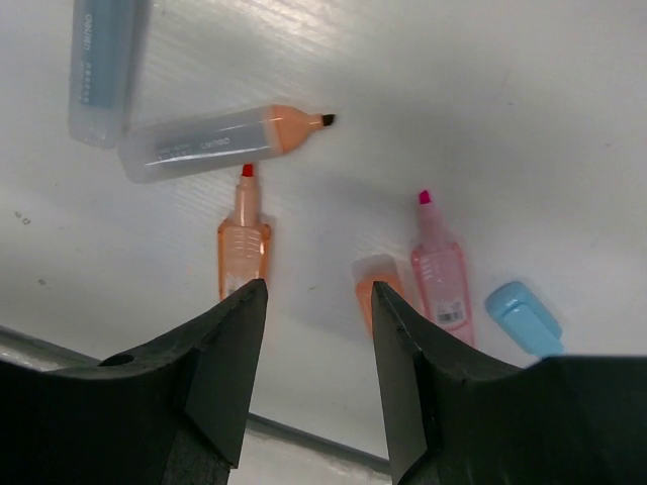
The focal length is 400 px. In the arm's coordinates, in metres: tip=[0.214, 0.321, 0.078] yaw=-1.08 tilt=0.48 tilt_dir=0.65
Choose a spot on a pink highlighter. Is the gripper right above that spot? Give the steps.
Pink highlighter: pixel (437, 260)
Going straight down, the gripper lands at: (332, 228)
Error right in the image ≈ 0.054 m
Error up in the image ≈ -0.012 m
Image right, in the arm's axes = (cos(yaw), sin(yaw)) = (cos(-1.08), sin(-1.08)) = (0.471, -0.882)
Image up, in the arm's axes = (-sin(yaw), cos(yaw)) = (0.882, 0.471)
Move = error right × image right + error up × image up = 0.054 × (0.471, -0.882) + (-0.012) × (0.882, 0.471) = (0.015, -0.053) m
New position = tip + move = (0.214, 0.321) + (0.015, -0.053) = (0.229, 0.268) m
Distance to move = √(0.015² + (-0.053)²) = 0.055 m
Lined up (within 0.02 m)? 0.055 ≥ 0.02, so no
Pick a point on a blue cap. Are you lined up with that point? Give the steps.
Blue cap: pixel (513, 305)
Going straight down, the gripper lands at: (332, 228)
Error right in the image ≈ 0.097 m
Error up in the image ≈ -0.037 m
Image right, in the arm's axes = (cos(yaw), sin(yaw)) = (cos(-1.08), sin(-1.08)) = (0.471, -0.882)
Image up, in the arm's axes = (-sin(yaw), cos(yaw)) = (0.882, 0.471)
Move = error right × image right + error up × image up = 0.097 × (0.471, -0.882) + (-0.037) × (0.882, 0.471) = (0.013, -0.103) m
New position = tip + move = (0.214, 0.321) + (0.013, -0.103) = (0.227, 0.218) m
Distance to move = √(0.013² + (-0.103)²) = 0.104 m
Lined up (within 0.02 m)? 0.104 ≥ 0.02, so no
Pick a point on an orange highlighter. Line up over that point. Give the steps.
Orange highlighter: pixel (244, 236)
Going straight down, the gripper lands at: (332, 228)
Error right in the image ≈ -0.043 m
Error up in the image ≈ -0.001 m
Image right, in the arm's axes = (cos(yaw), sin(yaw)) = (cos(-1.08), sin(-1.08)) = (0.471, -0.882)
Image up, in the arm's axes = (-sin(yaw), cos(yaw)) = (0.882, 0.471)
Move = error right × image right + error up × image up = -0.043 × (0.471, -0.882) + (-0.001) × (0.882, 0.471) = (-0.021, 0.037) m
New position = tip + move = (0.214, 0.321) + (-0.021, 0.037) = (0.193, 0.358) m
Distance to move = √((-0.021)² + 0.037²) = 0.043 m
Lined up to begin with (within 0.02 m)? 0.043 ≥ 0.02, so no
